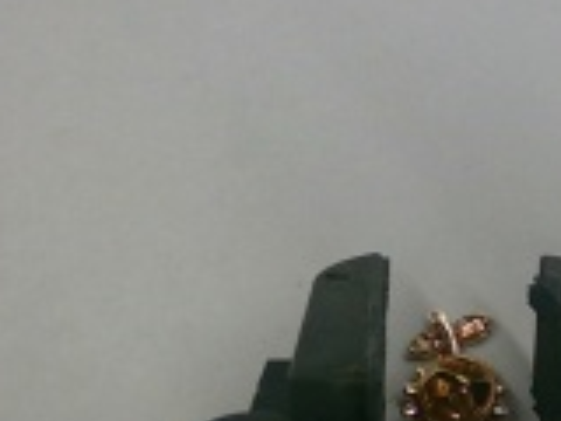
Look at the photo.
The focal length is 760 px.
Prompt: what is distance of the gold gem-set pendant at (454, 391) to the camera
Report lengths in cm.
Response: roughly 10.4 centimetres

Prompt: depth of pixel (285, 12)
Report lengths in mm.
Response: roughly 153 millimetres

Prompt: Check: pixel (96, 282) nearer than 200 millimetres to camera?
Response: yes

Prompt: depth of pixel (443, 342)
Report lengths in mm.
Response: roughly 109 millimetres

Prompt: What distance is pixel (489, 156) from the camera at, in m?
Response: roughly 0.129 metres

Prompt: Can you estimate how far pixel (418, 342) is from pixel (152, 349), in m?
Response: roughly 0.040 metres

